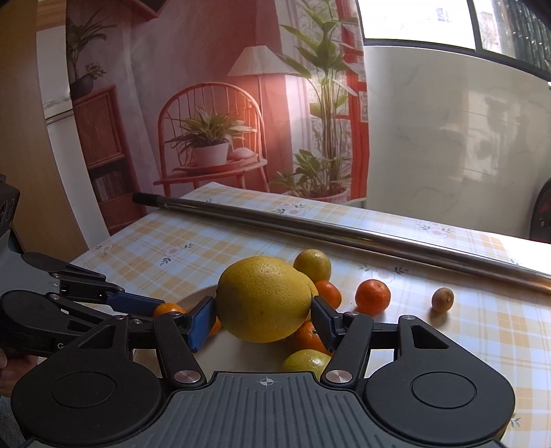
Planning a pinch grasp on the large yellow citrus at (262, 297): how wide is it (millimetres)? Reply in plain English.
It measures about 51 millimeters.
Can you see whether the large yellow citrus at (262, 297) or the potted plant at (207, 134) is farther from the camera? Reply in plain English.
The potted plant is more distant.
